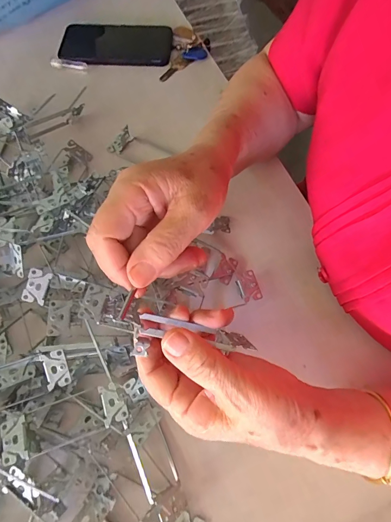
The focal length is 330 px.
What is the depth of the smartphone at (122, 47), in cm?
51.0
